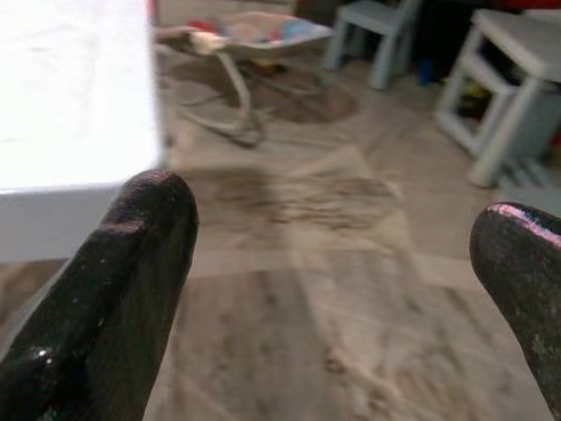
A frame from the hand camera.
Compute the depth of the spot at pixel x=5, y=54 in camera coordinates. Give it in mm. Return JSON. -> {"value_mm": 281}
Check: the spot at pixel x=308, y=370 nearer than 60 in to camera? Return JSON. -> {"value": true}
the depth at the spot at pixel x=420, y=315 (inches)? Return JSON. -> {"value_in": 43.8}
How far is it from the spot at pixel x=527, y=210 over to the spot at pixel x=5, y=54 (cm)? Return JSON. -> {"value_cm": 30.1}
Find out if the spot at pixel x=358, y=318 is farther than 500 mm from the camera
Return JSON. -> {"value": true}
